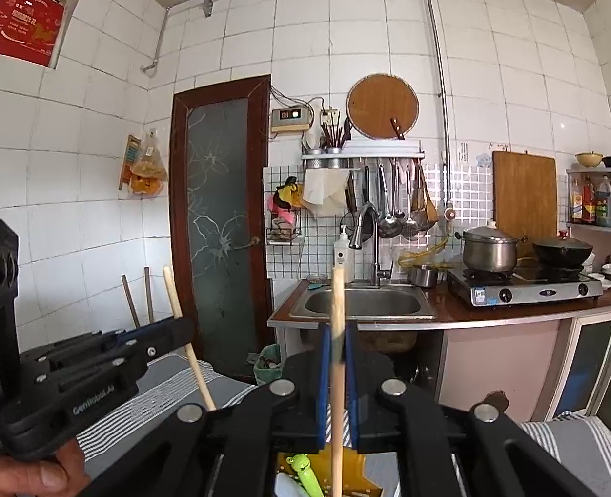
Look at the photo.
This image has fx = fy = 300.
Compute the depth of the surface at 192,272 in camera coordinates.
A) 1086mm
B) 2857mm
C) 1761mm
C)
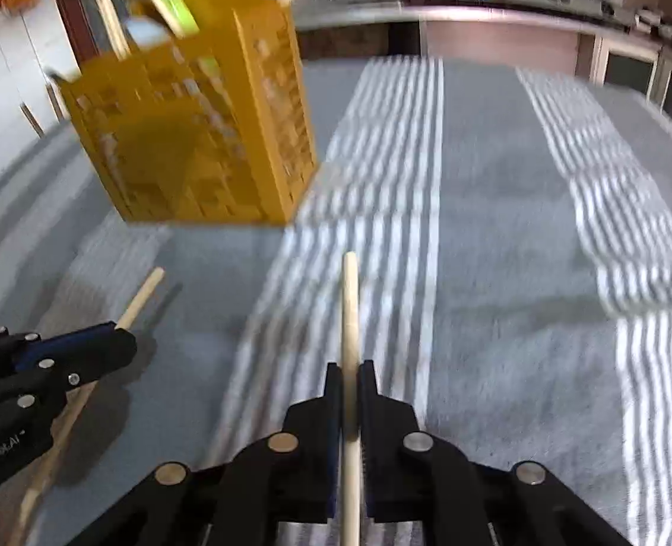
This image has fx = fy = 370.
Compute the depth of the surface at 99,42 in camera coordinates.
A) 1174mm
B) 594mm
A)
